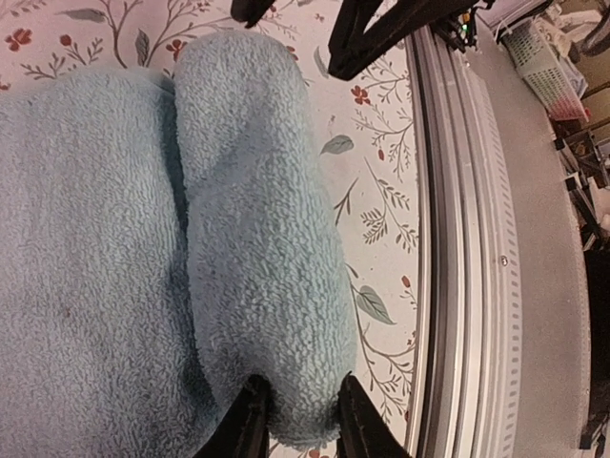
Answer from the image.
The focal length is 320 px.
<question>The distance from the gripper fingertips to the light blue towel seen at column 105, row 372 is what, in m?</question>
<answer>approx 0.066 m</answer>
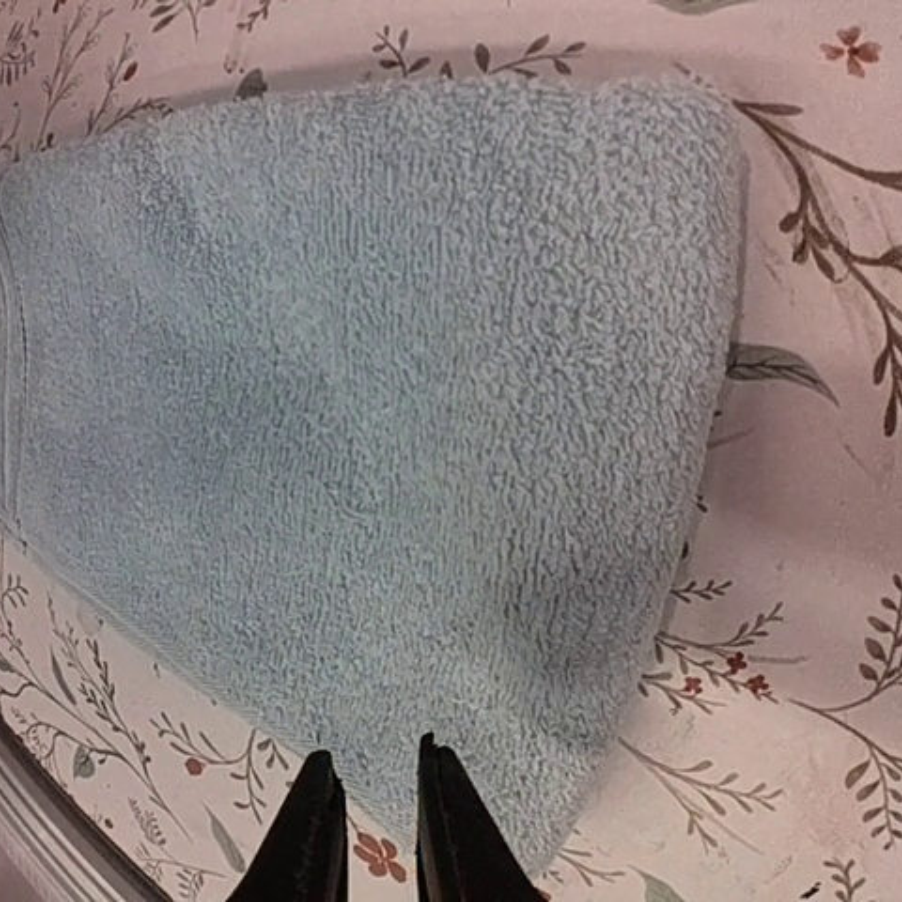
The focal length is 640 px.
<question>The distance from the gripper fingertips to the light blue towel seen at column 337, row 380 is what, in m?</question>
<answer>approx 0.075 m</answer>
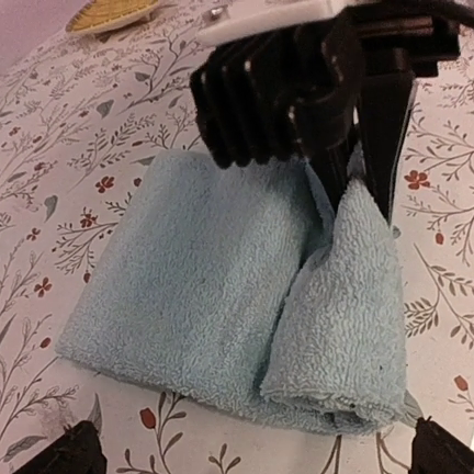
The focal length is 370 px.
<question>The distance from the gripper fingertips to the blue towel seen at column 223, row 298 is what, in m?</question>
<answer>approx 0.095 m</answer>
